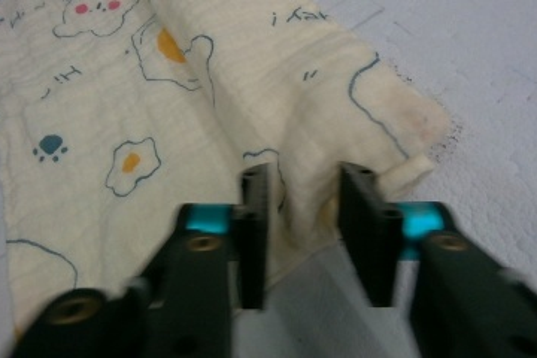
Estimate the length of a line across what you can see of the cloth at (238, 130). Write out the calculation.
Actual size ≈ 20.7 cm
Edges: (0, 165), (434, 102)
Size in the image = √((434 − 0)² + (165 − 102)²) = 439 px
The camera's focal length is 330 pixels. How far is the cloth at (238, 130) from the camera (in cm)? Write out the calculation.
Distance from the camera = focal length × actual size ÷ size in the image = 330 × 20.7 ÷ 439 = 15.6 cm
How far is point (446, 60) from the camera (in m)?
0.138
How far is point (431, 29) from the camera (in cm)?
14.8
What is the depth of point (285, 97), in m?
0.124
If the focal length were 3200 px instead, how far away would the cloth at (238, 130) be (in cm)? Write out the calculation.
Distance from the camera = focal length × actual size ÷ size in the image = 3200 × 20.7 ÷ 439 = 150.9 cm
